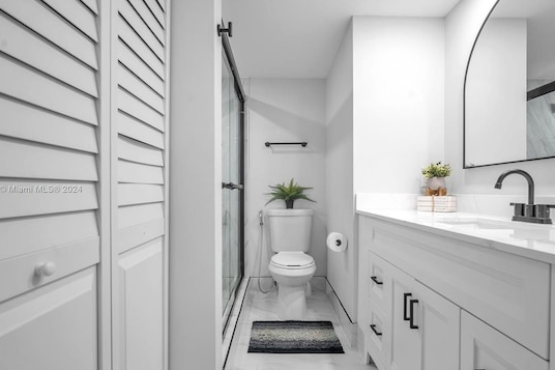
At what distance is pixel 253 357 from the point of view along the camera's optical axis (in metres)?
1.87

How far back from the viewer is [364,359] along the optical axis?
1.79 meters

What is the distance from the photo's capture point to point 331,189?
2.83 metres

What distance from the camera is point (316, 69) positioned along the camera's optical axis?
3.01 meters

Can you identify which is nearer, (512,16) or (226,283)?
(512,16)

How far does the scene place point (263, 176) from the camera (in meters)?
3.21

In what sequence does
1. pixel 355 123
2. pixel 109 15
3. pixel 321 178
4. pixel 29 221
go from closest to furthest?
pixel 29 221 < pixel 109 15 < pixel 355 123 < pixel 321 178

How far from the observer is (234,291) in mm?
2536

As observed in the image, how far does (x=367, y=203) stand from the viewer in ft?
6.60

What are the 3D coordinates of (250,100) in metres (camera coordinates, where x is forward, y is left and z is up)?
(3.25, 0.29, 0.89)

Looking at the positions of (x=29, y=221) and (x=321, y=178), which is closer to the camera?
(x=29, y=221)

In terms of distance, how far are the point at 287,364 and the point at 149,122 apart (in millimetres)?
1534

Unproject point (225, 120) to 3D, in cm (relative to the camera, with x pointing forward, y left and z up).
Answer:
(213, 36, 44)

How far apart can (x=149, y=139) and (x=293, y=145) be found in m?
2.21

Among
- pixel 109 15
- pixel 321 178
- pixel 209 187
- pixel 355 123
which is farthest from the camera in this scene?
pixel 321 178

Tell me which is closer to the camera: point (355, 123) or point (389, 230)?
point (389, 230)

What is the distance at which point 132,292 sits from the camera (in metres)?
0.97

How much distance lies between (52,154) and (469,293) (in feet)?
3.55

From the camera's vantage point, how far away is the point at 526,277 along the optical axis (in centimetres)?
66

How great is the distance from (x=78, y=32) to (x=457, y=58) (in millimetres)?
2050

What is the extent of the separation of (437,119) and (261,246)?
1.98 meters

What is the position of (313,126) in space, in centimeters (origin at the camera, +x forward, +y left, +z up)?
(323, -38, 61)

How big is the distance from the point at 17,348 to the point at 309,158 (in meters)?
2.86
